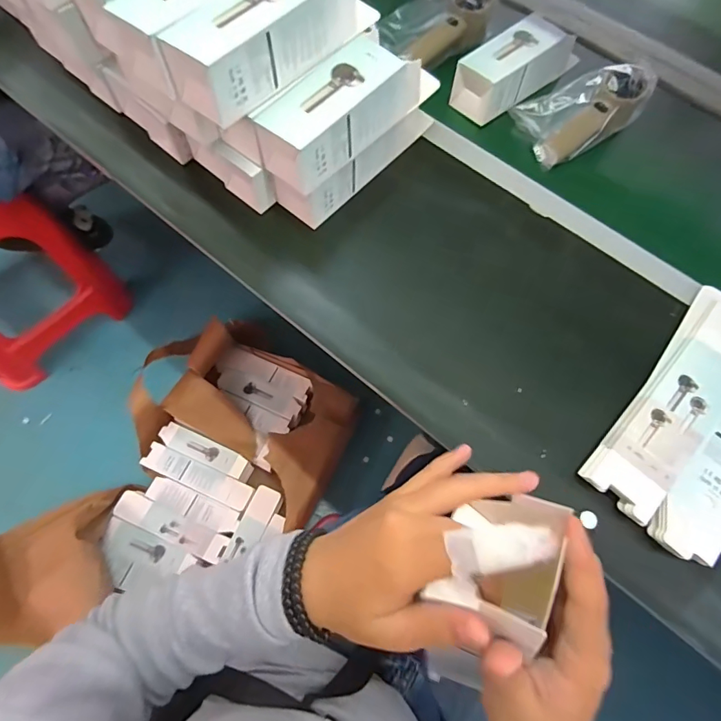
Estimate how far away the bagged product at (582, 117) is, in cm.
58.0
